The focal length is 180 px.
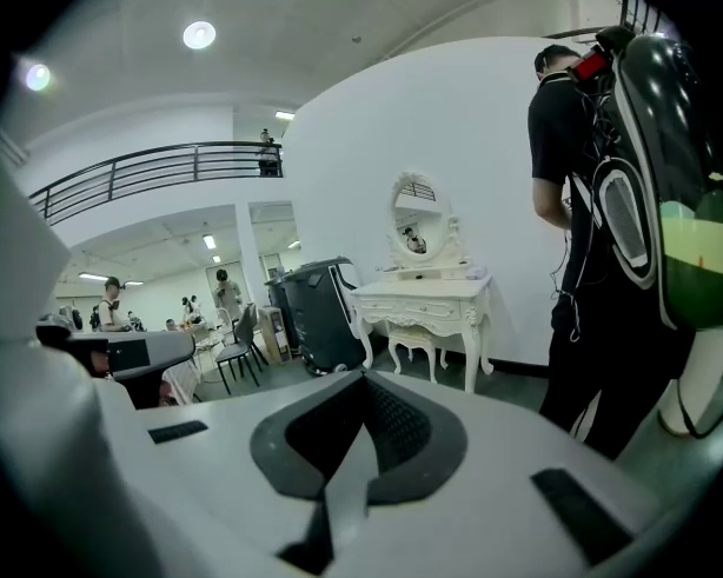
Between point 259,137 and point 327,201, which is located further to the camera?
point 259,137

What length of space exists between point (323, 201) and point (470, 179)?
5.716ft

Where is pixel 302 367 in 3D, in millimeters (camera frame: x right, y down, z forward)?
(-654, 870, 1810)

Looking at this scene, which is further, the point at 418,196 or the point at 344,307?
the point at 344,307

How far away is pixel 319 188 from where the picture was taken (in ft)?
6.911

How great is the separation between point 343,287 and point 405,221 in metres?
0.795

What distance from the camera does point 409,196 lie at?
128.3 cm

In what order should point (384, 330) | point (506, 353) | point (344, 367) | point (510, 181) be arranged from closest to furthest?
point (510, 181) → point (506, 353) → point (344, 367) → point (384, 330)

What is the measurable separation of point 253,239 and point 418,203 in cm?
254.6

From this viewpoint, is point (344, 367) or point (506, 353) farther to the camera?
point (344, 367)

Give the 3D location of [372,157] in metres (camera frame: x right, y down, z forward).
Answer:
(0.101, -1.196, 1.387)

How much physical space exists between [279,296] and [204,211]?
6.633 feet

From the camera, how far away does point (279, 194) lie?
2788 mm

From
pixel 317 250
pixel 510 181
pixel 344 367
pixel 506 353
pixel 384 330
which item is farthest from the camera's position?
pixel 317 250

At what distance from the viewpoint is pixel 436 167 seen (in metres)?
1.039

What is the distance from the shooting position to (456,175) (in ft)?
3.168

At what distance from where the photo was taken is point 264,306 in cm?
238.5

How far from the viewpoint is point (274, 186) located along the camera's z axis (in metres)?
2.726

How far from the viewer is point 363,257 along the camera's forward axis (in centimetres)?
182.2

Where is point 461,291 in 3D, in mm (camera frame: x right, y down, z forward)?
(505, 13, 833)

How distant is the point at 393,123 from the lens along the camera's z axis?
44.16 inches

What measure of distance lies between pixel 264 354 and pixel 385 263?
2.165 metres

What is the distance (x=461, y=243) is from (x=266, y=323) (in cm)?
222.5
